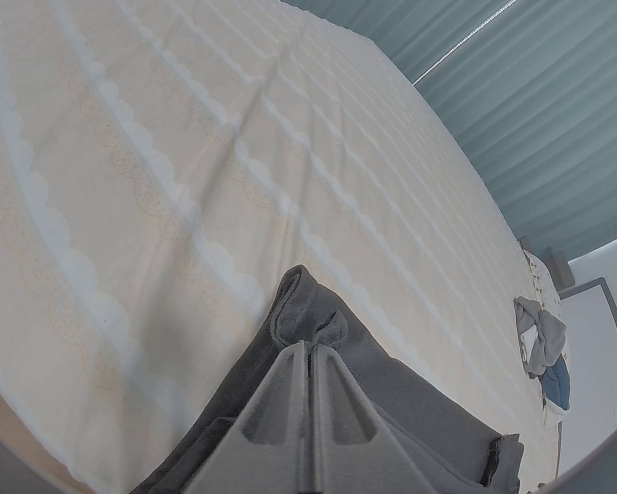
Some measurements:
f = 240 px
**depth from camera for the point at <288, 157>**
Approx. 0.22 metres

**From where the camera stands, is the point at <204, 346> or the point at <282, 202> closer?**
The point at <204, 346>

**Estimate how far from the lens the point at <112, 361> is.**
Approx. 0.09 metres

**How far from the camera would you say the point at <481, 69> is?**
Approx. 0.95 metres

